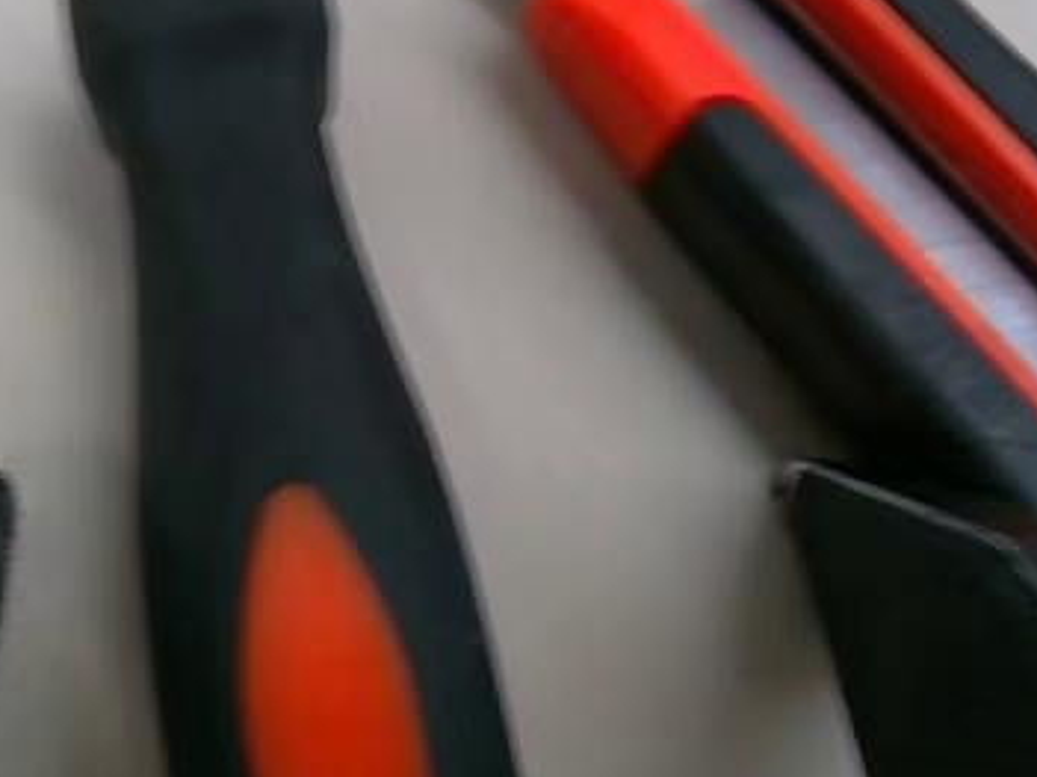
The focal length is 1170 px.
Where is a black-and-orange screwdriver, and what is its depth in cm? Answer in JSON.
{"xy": [314, 722], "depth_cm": 8.1}
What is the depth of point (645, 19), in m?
0.102
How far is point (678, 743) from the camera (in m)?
0.096
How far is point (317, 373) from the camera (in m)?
0.089
